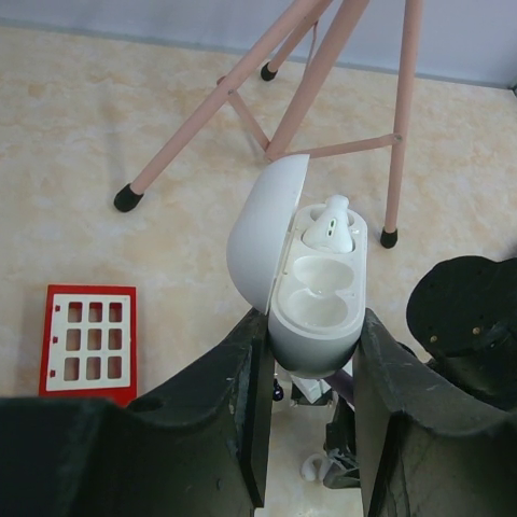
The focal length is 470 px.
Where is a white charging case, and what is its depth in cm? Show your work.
Position in the image: (302, 284)
Endpoints: (258, 179), (354, 350)
Size in the image = sqrt((354 - 258)**2 + (350 - 179)**2) = 196 px
Physical size ~ 5.3 cm
Distance from the camera = focal length * physical size / size in the image = 470 * 5.3 / 196 = 12.7 cm
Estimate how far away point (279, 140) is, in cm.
49.3
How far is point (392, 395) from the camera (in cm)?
7.8
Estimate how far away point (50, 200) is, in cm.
41.8
